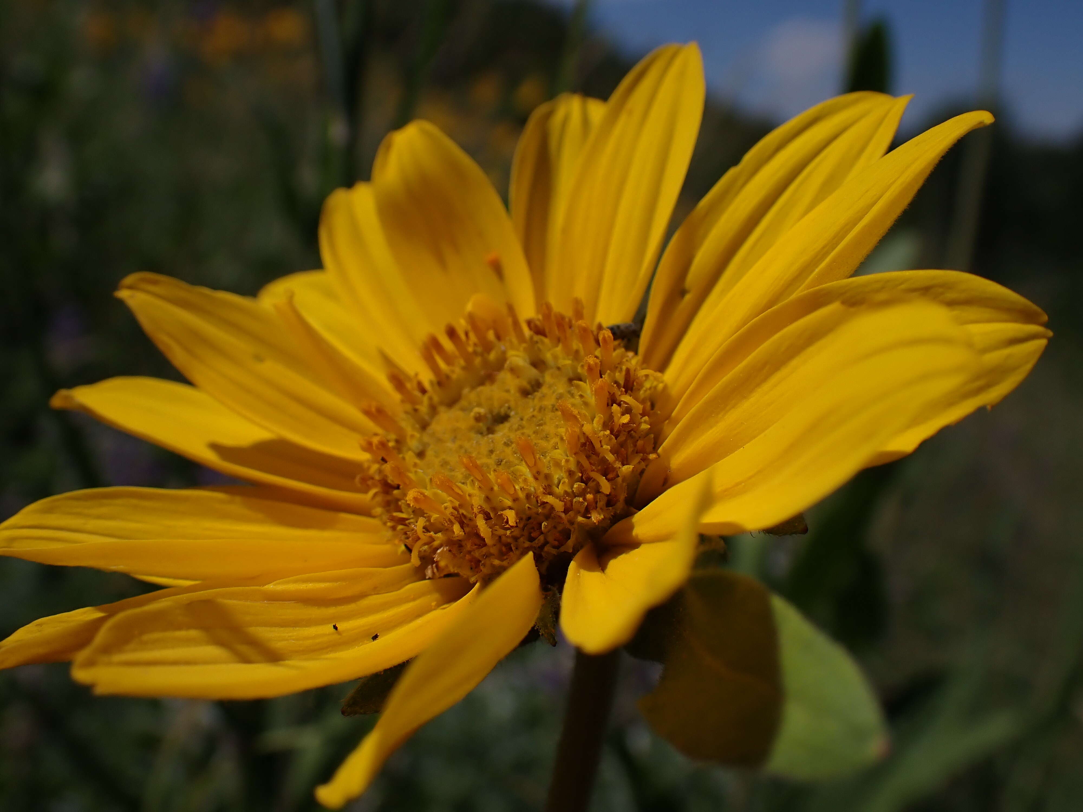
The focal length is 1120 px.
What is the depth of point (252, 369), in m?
0.112
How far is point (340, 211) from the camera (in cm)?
12.1
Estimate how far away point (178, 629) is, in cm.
7.7
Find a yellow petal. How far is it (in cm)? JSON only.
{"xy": [270, 636], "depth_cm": 8.2}
